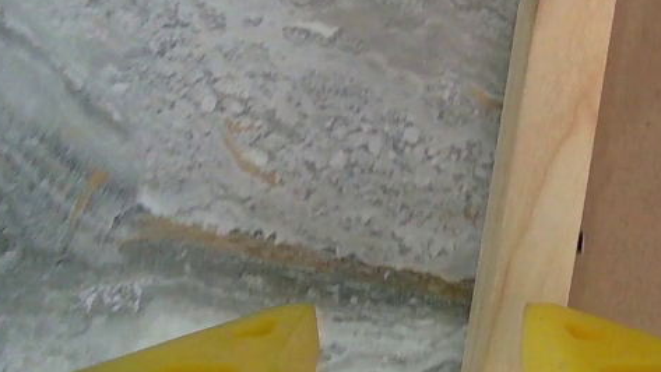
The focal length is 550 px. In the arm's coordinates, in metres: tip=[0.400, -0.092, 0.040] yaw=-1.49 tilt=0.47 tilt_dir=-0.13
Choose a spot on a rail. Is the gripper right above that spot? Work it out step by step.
Rail: pixel (545, 113)
Spot straight below the gripper: (408, 294)
Gap right in the picture: about 0.026 m
Gap up in the picture: about 0.038 m
Picture right, in the arm's axes = (cos(yaw), sin(yaw)) = (cos(-1.49), sin(-1.49)) = (0.081, -0.997)
Picture up, in the arm's axes = (-sin(yaw), cos(yaw)) = (0.997, 0.081)
Move = gap right * picture right + gap up * picture up = 0.026 * (0.081, -0.997) + 0.038 * (0.997, 0.081) = (0.040, -0.023) m
Goal = tip + move = (0.400, -0.092) + (0.040, -0.023) = (0.440, -0.115) m
Distance to move = sqrt(0.040^2 + (-0.023)^2) = 0.046 m
Lined up (within 0.02 m)? 0.046 >= 0.02, so no
